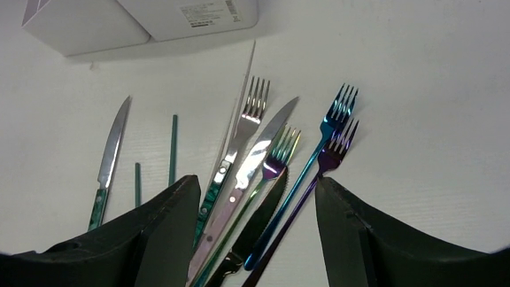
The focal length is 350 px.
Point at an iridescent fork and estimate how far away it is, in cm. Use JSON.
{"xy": [334, 151], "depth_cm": 35.5}
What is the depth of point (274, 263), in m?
0.34
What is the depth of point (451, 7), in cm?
37.7
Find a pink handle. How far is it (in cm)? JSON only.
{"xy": [216, 225], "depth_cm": 36.1}
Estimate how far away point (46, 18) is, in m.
0.41
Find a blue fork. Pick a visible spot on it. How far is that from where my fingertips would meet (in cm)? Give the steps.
Where the fingertips would meet: pixel (255, 184), depth ~ 14.9 cm
Blue fork: pixel (334, 122), depth ~ 36.4 cm
Forward = object depth - fingertip depth = 36.4 - 14.9 = 21.5 cm
Right of the fingertips ~ 8.2 cm
Down from the fingertips ~ -3.4 cm
Distance = sqrt(forward**2 + right**2 + down**2) = sqrt(21.5**2 + 8.2**2 + (-3.4)**2) = 23.3 cm
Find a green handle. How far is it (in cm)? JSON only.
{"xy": [100, 203], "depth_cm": 40.2}
